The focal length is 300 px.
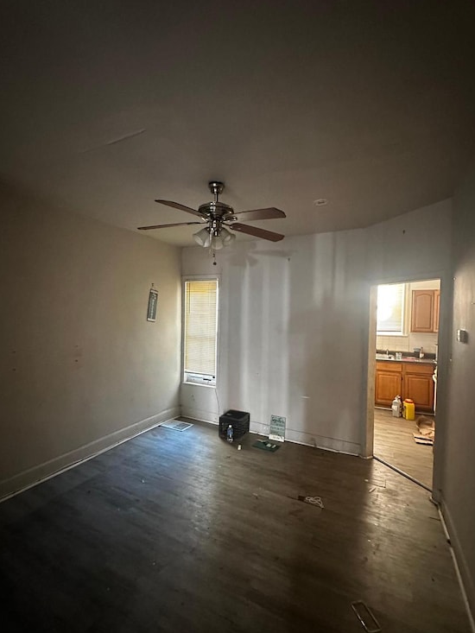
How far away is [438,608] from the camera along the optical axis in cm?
175

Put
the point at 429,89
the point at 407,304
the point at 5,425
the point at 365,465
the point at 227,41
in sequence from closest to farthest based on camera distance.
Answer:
the point at 227,41
the point at 429,89
the point at 5,425
the point at 365,465
the point at 407,304

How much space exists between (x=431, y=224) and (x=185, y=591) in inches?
136

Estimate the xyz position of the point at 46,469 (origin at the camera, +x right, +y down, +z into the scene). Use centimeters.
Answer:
(-194, 155, 295)

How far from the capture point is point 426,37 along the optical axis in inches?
45.5

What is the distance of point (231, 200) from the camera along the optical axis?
2.78 m

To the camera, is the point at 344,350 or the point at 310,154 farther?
the point at 344,350

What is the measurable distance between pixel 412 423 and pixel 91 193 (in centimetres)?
528

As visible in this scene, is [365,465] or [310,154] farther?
[365,465]

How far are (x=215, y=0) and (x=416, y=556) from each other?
3.27 meters

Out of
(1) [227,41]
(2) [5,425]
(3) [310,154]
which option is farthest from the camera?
(2) [5,425]

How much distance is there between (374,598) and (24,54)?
3308 mm

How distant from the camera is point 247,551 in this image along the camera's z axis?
6.94ft

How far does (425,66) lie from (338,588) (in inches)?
110

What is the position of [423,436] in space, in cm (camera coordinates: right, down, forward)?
(255, 166, 417)

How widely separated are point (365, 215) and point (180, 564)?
3417mm

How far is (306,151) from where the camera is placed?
6.37 ft

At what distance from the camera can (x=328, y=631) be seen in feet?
5.23

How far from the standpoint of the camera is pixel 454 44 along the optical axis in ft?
3.88

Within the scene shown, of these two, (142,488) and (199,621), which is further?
(142,488)

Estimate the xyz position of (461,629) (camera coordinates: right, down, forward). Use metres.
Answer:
(1.21, 1.70, 1.63)

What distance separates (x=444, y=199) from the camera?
272 cm

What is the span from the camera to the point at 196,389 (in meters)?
4.77
